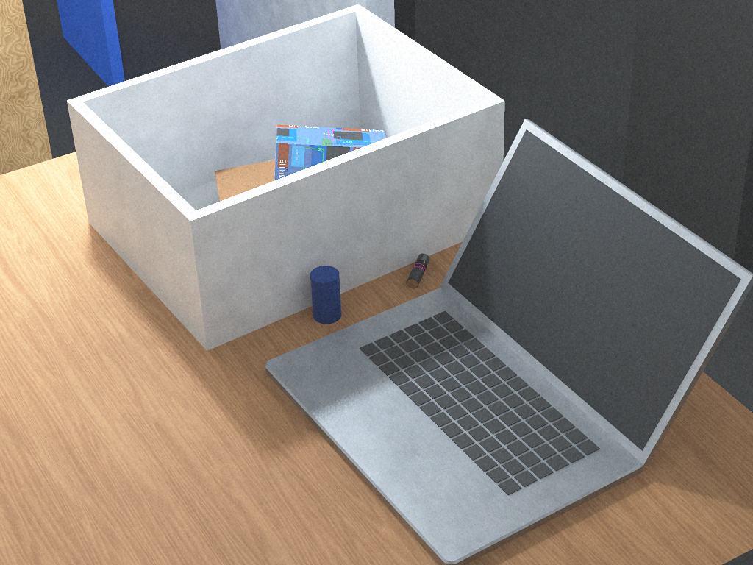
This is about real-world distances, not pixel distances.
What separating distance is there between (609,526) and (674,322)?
20.4cm

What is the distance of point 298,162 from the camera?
5.518 ft

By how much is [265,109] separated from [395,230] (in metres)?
0.29

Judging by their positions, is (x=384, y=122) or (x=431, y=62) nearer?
(x=431, y=62)

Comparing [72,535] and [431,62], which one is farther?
[431,62]

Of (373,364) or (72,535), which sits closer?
(72,535)

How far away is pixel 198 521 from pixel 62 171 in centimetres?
65.9

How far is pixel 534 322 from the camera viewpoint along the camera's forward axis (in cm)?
154.5

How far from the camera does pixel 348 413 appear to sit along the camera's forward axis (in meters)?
1.49

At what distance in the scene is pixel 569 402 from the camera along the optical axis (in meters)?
1.49

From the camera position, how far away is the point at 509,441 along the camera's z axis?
1.45m

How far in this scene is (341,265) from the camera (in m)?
1.65

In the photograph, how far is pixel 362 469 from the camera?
1.43 meters

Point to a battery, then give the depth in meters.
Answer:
(418, 271), 1.675 meters

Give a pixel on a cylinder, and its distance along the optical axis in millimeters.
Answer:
[326,294], 1602 millimeters

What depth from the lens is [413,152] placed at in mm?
1624

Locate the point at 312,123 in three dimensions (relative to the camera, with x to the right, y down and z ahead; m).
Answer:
(-0.083, -0.205, 1.902)

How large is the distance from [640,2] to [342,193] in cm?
173.0

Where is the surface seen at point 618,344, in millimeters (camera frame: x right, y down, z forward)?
(239, 61, 1461)
